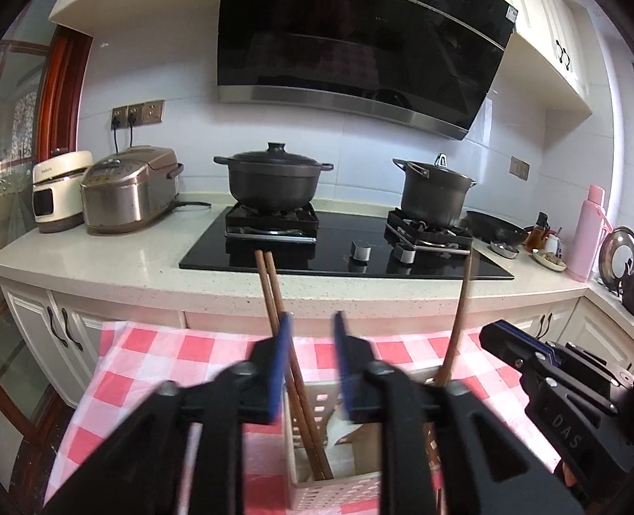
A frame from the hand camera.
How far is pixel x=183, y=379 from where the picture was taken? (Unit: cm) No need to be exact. 31
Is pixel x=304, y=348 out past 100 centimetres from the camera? no
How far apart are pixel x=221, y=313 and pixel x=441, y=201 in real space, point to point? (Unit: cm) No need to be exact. 59
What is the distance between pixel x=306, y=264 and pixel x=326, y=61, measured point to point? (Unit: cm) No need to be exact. 60
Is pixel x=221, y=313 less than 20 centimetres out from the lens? no
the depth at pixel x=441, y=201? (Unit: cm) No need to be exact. 61
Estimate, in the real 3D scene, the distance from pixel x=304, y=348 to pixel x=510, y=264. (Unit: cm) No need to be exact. 69
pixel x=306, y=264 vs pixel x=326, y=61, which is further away pixel x=326, y=61
